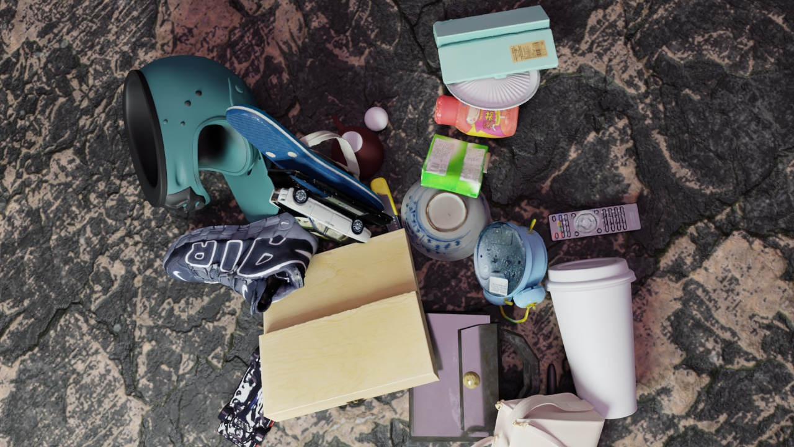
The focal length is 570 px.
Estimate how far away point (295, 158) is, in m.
0.829
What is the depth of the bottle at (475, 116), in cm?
93.6
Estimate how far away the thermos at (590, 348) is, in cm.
85.7
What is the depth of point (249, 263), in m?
0.827
